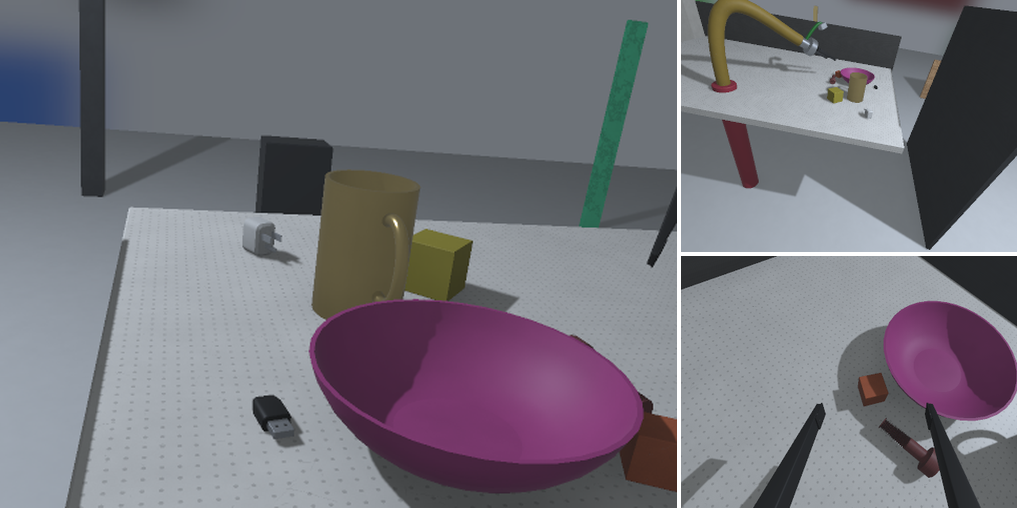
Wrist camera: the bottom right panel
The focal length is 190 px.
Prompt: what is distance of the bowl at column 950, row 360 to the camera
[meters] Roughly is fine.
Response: 0.28 m

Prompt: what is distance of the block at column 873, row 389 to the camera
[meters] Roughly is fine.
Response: 0.23 m

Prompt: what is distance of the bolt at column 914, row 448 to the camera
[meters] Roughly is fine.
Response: 0.20 m

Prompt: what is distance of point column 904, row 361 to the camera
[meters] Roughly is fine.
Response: 0.27 m

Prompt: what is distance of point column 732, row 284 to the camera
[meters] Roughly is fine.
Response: 0.34 m

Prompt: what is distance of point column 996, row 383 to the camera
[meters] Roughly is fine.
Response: 0.23 m

